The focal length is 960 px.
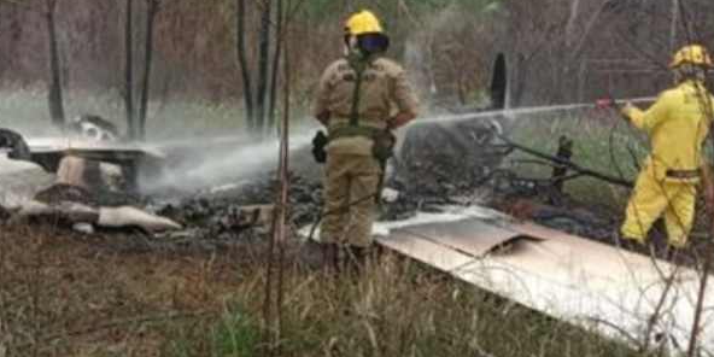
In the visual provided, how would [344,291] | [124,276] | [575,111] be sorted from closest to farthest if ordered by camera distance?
[344,291], [124,276], [575,111]

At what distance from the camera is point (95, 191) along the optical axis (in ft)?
26.8

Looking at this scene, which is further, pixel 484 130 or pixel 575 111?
pixel 575 111

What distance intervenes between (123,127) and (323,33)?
5.73 metres

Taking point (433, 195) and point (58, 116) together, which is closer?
point (433, 195)

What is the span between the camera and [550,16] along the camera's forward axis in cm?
1710

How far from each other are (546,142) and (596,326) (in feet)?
27.6

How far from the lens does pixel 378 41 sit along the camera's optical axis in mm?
6501

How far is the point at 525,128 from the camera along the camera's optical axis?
13404mm

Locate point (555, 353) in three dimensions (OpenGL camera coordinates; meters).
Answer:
(0.85, -0.76, -4.28)

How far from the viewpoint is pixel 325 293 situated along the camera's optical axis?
496 centimetres

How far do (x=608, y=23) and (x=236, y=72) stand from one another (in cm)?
652

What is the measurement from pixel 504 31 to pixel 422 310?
13255 millimetres

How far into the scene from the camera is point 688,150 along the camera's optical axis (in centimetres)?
707

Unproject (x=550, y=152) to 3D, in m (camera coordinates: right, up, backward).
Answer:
(2.34, 0.32, -11.96)

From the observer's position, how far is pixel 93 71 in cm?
1573

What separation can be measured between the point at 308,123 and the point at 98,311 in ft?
24.5

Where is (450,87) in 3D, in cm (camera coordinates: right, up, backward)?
(154, 152, -1617)

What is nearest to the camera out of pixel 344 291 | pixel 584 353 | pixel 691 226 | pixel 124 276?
pixel 584 353

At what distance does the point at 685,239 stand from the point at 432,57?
32.4ft

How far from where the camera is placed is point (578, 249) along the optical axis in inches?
259

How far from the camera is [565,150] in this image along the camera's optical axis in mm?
9236
